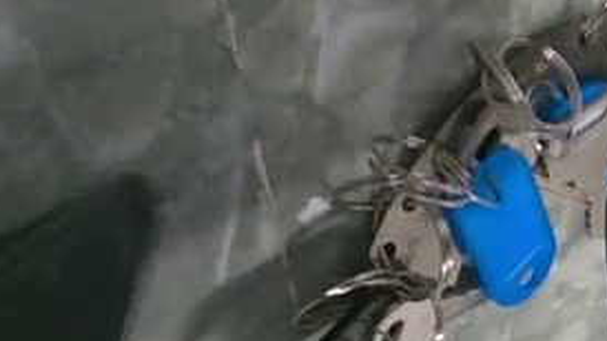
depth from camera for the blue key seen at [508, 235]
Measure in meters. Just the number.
0.192
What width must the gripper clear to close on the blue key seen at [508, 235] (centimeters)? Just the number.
2.2
